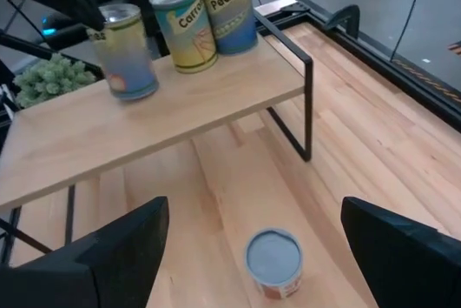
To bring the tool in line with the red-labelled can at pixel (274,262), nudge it right.
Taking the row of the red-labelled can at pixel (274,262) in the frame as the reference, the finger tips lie above it.
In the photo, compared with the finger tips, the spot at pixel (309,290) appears lower.
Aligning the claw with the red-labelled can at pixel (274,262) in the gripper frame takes 0.035 meters right and 0.158 meters down.
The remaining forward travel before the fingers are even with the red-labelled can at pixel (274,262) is 0.152 meters.
